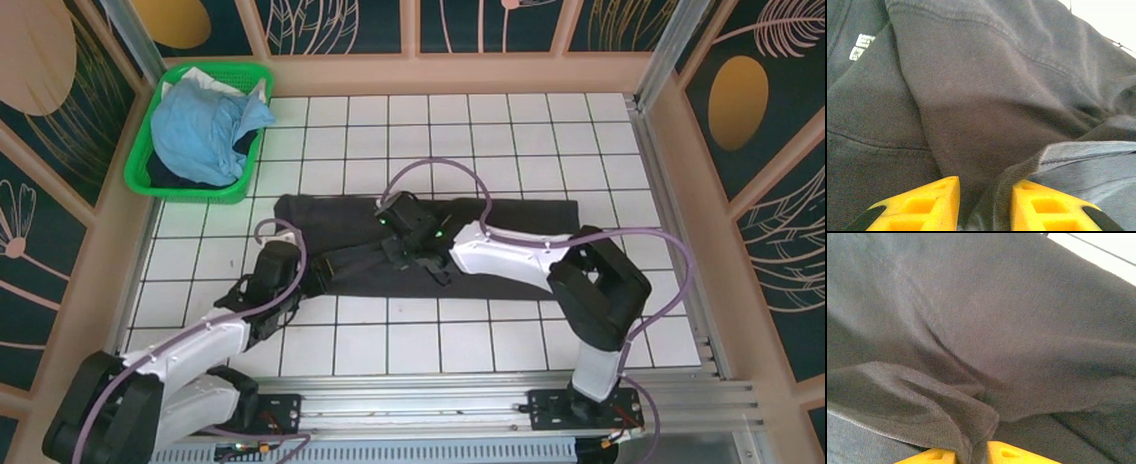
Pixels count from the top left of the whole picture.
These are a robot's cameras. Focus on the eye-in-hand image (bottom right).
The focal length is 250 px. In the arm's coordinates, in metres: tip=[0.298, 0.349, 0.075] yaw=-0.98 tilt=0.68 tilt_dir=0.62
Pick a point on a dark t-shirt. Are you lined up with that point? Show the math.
Dark t-shirt: pixel (1017, 307)
Where the gripper would land if it went straight down: (974, 442)
Gap right in the picture ~ 0.029 m
Gap up in the picture ~ 0.079 m
Picture right, in the arm's axes = (cos(yaw), sin(yaw)) = (cos(-0.98), sin(-0.98)) = (0.557, -0.830)
Picture up, in the arm's axes = (-sin(yaw), cos(yaw)) = (0.830, 0.557)
Move = gap right * picture right + gap up * picture up = 0.029 * (0.557, -0.830) + 0.079 * (0.830, 0.557) = (0.082, 0.020) m
New position = tip + move = (0.298, 0.349) + (0.082, 0.020) = (0.380, 0.369) m
Distance to move = sqrt(0.082**2 + 0.020**2) = 0.084 m
Lined up (within 0.02 m)? 0.084 >= 0.02, so no
